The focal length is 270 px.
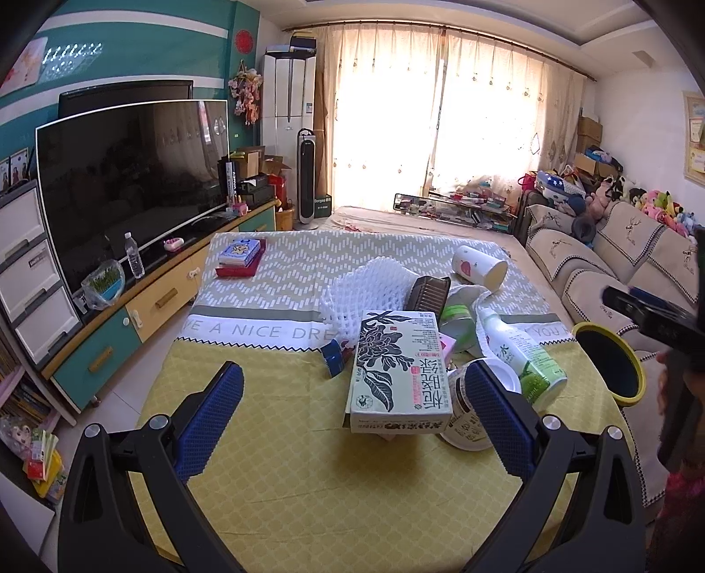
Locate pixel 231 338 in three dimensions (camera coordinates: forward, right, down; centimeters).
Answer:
(31.8, -15.0, 6.1)

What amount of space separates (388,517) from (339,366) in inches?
6.57

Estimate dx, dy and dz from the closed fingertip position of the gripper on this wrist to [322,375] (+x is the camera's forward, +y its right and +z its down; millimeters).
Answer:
(153, -29, 56)

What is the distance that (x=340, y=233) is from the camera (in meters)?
0.542

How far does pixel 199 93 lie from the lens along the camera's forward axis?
147.3 cm

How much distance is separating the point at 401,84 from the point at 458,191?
1.324 metres

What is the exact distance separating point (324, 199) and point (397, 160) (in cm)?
89.4

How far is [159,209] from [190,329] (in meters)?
1.489

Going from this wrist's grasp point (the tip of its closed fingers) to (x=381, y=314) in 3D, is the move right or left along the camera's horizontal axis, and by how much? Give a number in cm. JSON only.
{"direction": "right", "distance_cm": 3.1}

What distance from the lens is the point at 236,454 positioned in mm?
196

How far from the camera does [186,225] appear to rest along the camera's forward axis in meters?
1.572

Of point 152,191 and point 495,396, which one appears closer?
point 495,396

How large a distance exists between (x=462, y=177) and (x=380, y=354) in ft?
9.595

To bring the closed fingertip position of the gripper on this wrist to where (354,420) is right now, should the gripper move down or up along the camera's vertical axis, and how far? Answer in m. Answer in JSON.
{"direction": "down", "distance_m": 0.057}

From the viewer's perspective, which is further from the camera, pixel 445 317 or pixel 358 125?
pixel 358 125

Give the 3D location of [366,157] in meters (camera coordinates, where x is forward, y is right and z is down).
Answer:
(2.691, 0.181, -1.451)

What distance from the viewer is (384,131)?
8.193ft

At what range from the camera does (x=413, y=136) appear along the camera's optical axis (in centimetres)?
246.5

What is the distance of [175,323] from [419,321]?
1.537m

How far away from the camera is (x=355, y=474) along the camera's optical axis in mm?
192

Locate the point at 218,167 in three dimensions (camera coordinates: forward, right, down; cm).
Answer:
(174.1, -100.5, -94.3)

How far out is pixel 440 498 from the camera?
6.67 inches

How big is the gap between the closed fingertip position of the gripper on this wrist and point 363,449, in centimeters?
13.5

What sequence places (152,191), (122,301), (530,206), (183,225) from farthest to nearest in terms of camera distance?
(530,206), (183,225), (152,191), (122,301)

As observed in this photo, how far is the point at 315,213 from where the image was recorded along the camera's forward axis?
2.689 metres

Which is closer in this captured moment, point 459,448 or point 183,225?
point 459,448

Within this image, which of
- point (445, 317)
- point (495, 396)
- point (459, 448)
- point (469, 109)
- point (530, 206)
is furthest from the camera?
point (469, 109)
